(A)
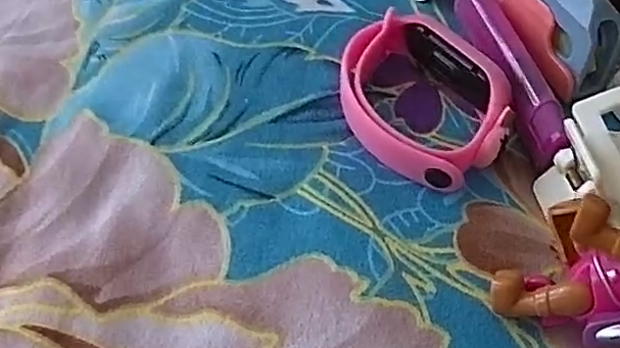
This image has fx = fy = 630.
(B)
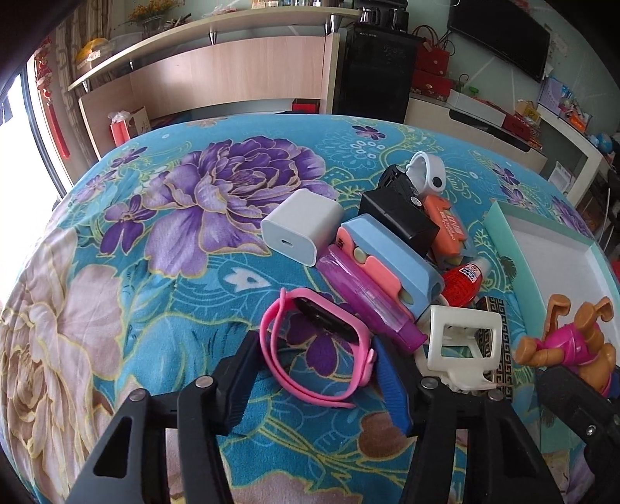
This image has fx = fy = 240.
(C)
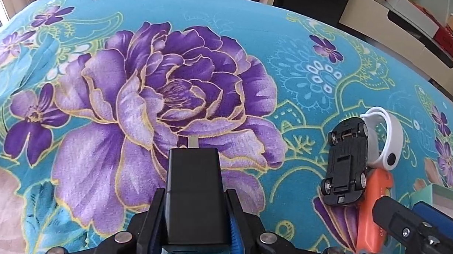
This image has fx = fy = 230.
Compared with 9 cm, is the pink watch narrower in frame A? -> Yes.
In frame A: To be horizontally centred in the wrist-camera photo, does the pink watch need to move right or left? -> Left.
